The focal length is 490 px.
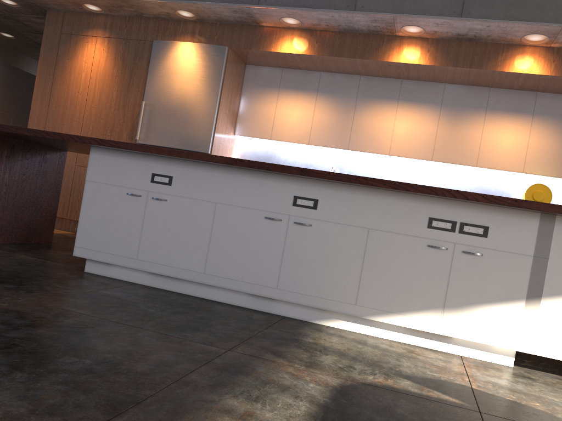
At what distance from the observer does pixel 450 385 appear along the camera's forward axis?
7.41 feet

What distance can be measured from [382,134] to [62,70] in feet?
13.3

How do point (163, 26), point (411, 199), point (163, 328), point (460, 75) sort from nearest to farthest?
1. point (163, 328)
2. point (411, 199)
3. point (460, 75)
4. point (163, 26)

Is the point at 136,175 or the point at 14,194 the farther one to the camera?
the point at 14,194

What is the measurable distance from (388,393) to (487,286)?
45.7 inches

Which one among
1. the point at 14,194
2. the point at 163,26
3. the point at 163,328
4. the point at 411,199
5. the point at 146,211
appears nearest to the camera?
the point at 163,328

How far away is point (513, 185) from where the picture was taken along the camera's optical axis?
552 centimetres

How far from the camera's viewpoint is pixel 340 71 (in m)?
5.73

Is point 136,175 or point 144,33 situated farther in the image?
point 144,33

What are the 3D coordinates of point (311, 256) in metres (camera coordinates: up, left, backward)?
(-0.22, -0.06, -3.09)

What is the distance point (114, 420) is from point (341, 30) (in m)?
4.76

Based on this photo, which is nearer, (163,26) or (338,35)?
(338,35)

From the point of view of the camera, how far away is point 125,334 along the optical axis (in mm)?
2201

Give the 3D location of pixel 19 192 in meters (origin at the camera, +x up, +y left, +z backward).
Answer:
(0.25, 2.48, -4.27)

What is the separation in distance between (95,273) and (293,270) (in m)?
1.50

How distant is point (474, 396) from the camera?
7.13 feet

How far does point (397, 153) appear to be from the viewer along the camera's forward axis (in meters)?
5.61

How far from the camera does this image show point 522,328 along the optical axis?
2.78 metres

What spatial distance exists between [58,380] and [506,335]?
232 cm

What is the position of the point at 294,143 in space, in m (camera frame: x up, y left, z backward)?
(0.95, 0.08, -5.96)

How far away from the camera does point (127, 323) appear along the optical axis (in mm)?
2374

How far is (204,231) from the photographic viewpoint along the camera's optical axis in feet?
10.7

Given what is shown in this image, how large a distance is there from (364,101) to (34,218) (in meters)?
3.70
